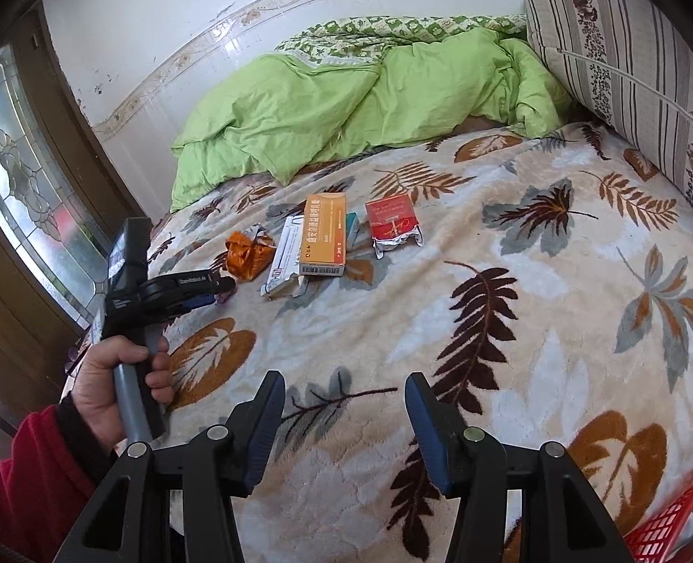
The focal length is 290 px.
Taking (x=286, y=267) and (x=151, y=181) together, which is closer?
(x=286, y=267)

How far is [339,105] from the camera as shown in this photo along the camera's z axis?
1.741 ft

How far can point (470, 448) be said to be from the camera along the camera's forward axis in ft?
0.217

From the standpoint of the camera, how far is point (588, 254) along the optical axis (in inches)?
7.98

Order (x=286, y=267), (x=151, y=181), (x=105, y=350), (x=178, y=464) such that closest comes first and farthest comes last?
(x=178, y=464) < (x=105, y=350) < (x=286, y=267) < (x=151, y=181)

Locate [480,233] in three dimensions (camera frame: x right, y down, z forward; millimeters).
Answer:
(142, -53, 278)

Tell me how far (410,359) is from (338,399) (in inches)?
2.35

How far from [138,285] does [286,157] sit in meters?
0.452

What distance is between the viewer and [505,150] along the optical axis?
40.4 cm

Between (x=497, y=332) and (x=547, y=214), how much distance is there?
0.597 ft

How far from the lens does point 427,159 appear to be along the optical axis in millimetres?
461

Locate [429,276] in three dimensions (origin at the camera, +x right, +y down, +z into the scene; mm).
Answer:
(76, -5, 256)

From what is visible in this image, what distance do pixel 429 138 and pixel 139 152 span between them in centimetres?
118.8

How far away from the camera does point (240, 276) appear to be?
13.49 inches

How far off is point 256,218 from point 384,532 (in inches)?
18.98

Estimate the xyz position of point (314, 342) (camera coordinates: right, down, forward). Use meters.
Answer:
(-0.028, 0.052, 0.243)

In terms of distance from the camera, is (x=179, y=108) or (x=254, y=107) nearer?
(x=254, y=107)

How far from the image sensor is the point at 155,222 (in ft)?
3.616

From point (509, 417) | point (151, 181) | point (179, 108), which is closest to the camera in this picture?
point (509, 417)

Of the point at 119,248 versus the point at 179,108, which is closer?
the point at 119,248

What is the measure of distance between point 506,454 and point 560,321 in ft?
0.523

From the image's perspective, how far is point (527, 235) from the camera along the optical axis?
0.250 metres

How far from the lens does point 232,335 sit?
0.287 m
